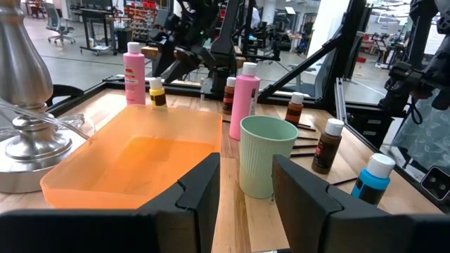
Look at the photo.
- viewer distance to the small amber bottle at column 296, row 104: 54.6 cm
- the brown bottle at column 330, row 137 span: 11.6 cm
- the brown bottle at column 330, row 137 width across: 3.7 cm
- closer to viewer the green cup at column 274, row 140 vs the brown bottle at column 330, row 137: the green cup
